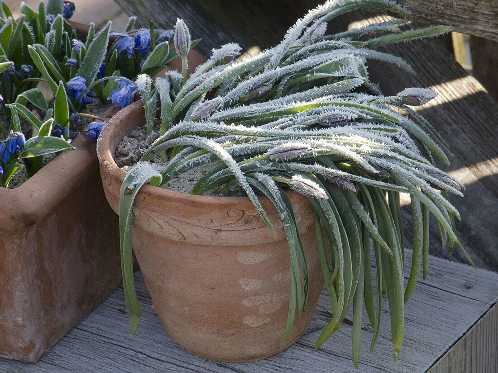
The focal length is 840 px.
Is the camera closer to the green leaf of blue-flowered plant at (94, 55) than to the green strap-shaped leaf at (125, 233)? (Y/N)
N.
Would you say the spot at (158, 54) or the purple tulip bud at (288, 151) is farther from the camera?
spot at (158, 54)
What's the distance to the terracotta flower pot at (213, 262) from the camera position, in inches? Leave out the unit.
24.9
